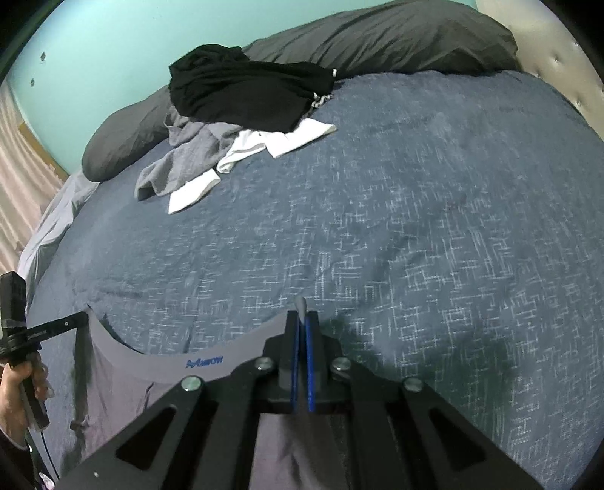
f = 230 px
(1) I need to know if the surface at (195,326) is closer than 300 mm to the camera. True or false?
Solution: True
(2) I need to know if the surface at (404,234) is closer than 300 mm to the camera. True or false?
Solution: True
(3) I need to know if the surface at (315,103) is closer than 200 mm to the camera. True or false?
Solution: False
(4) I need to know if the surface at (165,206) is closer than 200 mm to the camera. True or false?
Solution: False
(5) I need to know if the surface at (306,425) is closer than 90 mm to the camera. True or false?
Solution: False
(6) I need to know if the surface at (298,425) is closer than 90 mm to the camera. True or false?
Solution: False
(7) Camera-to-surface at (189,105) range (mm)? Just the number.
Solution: 450
